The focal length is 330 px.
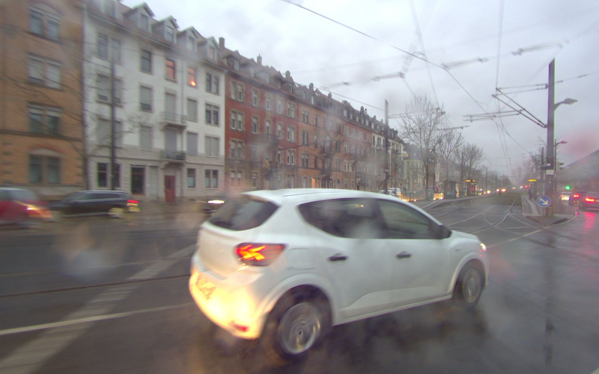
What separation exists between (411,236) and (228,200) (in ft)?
7.22

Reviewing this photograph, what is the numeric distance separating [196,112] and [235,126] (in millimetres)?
5906

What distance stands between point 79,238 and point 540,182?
20.9 m

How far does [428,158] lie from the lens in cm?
3582

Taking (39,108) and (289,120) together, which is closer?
(39,108)

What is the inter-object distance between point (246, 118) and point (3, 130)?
2415 centimetres

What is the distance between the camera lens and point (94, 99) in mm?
26872

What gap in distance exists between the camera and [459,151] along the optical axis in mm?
55615

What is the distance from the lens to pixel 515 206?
18034 millimetres

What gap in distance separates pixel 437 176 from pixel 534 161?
2322 cm

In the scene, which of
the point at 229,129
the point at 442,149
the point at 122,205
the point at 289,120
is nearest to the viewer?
the point at 122,205

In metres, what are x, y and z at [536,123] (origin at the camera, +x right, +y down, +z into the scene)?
(12.80, -3.31, 17.56)

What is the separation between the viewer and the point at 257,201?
2.86 metres

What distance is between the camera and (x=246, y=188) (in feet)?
9.53

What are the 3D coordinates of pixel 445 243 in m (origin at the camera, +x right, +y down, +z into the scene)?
(1.76, 0.65, 3.92)

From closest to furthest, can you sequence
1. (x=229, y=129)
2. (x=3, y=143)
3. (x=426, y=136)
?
(x=3, y=143)
(x=426, y=136)
(x=229, y=129)

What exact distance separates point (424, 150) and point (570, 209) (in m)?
18.2

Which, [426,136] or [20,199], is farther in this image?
[426,136]

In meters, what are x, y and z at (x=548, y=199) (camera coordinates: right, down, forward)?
(13.17, 0.63, 17.12)

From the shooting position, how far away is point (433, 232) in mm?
3921

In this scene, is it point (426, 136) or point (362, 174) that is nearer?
point (362, 174)

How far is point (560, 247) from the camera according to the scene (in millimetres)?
16681

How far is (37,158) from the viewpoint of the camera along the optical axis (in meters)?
24.1
